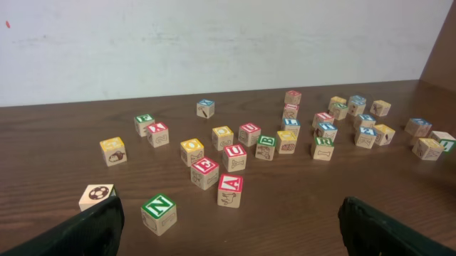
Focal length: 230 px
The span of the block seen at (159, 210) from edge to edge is 4.3 cm.
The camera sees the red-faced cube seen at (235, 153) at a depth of 35.9 cm.
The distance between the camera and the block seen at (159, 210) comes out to 25.9 cm.
